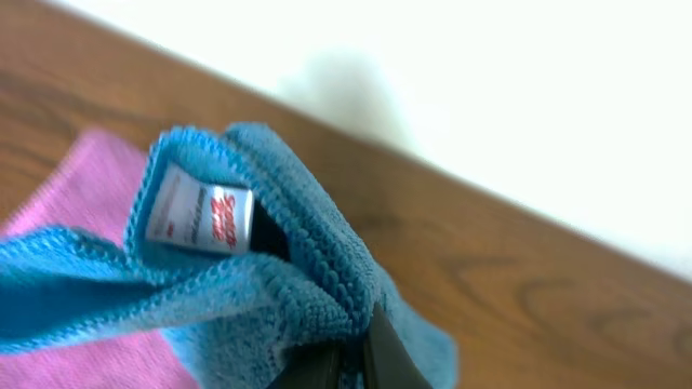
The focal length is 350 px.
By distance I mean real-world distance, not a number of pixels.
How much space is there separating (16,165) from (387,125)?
12.94 inches

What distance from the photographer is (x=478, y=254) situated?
386 mm

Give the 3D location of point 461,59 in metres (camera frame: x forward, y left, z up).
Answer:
(0.330, -0.106, 0.128)

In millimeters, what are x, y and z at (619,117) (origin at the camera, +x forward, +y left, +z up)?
(350, -272, 79)

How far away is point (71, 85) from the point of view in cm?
30.3

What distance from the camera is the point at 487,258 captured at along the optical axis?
38.8 centimetres

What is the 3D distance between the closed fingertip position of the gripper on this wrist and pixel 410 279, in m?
0.27

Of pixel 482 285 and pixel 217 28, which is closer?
pixel 217 28

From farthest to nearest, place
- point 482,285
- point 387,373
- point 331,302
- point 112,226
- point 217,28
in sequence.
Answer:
point 482,285, point 217,28, point 112,226, point 331,302, point 387,373

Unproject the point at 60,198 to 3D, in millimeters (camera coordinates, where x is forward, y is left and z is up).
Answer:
(262, 218, -2)

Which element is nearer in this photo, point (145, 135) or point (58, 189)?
point (58, 189)

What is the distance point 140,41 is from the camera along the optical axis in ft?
1.12

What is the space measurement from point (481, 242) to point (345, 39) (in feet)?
0.85

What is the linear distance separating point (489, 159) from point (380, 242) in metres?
0.17

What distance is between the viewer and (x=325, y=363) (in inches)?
2.43

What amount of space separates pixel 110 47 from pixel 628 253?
0.66 metres

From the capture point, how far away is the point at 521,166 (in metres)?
0.41

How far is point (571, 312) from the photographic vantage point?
0.40 metres

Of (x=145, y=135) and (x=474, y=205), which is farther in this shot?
(x=474, y=205)

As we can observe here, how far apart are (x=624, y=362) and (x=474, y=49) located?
1.297 ft

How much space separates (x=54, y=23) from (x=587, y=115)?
51.8cm

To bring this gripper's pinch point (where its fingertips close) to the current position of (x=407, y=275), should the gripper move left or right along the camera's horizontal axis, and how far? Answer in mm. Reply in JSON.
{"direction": "right", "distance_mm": 59}

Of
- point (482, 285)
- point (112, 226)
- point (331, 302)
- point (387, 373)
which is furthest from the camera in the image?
point (482, 285)

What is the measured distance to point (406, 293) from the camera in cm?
34.1

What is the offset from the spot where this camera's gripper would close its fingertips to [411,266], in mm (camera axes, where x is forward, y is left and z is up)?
(259, -64, -38)

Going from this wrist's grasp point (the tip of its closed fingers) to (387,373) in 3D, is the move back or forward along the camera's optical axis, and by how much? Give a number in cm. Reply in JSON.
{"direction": "back", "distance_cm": 3.7}

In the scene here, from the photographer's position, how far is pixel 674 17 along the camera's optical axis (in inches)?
11.12
